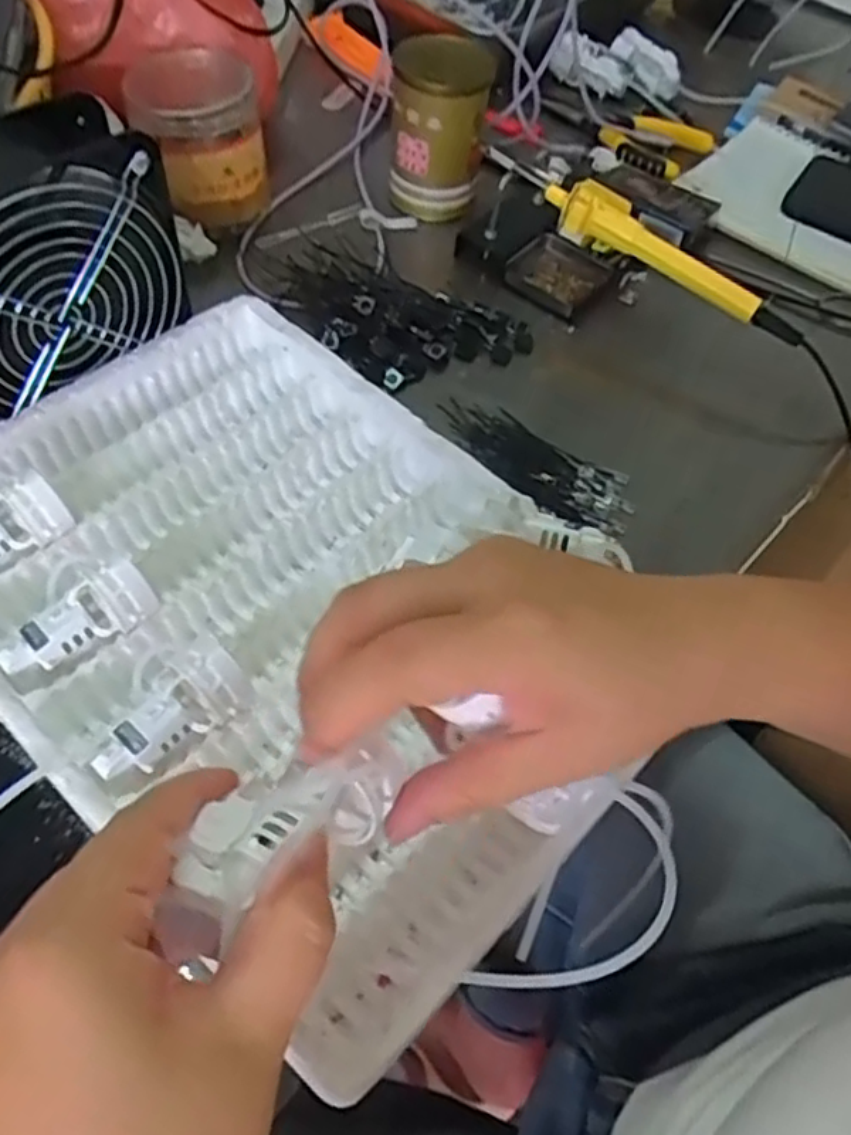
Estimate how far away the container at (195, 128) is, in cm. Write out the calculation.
Opposite edges: (210, 48), (210, 232)
True size ≈ 12.2 cm
Size in the image = 232 - 48 = 184 px
Focal length ≈ 850 px
Distance = focal length × true size / size in the image = 850 × 12.2 / 184 = 56.4 cm
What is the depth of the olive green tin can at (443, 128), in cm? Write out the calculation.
Opposite edges: (444, 34), (438, 223)
True size ≈ 13.4 cm
Size in the image = √((444 - 438)² + (223 - 34)²) = 189 px
Distance = focal length × true size / size in the image = 850 × 13.4 / 189 = 60.3 cm
